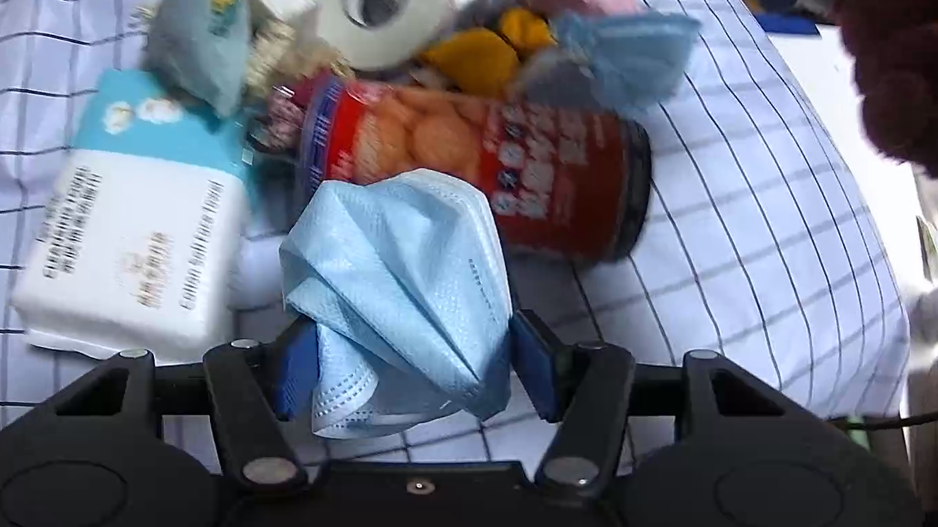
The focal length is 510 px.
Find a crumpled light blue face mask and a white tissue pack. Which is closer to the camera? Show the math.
Crumpled light blue face mask: pixel (397, 276), depth ≈ 13.3 cm
White tissue pack: pixel (133, 235), depth ≈ 19.4 cm
Comparison: 13.3 < 19.4
Answer: crumpled light blue face mask
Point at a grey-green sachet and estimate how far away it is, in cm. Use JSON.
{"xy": [206, 29], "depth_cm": 19.8}
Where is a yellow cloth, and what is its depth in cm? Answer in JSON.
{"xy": [479, 53], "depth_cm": 26.8}
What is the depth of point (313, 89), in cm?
23.8
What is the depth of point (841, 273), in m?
0.257
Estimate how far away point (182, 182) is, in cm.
21.0
